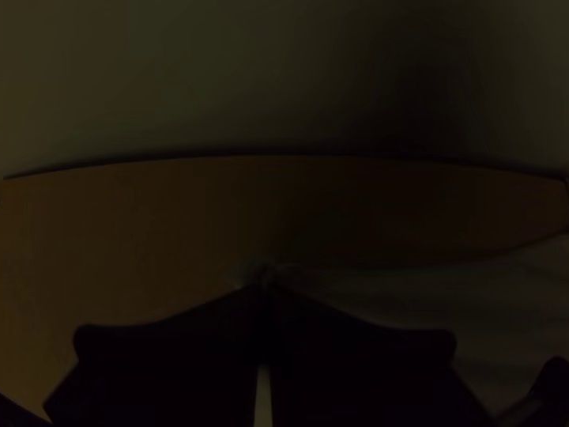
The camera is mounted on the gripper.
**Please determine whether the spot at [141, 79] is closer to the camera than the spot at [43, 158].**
yes

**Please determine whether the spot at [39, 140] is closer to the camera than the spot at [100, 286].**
no

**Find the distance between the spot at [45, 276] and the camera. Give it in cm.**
14.0

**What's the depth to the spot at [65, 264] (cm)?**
14.6

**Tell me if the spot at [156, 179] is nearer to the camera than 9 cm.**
no

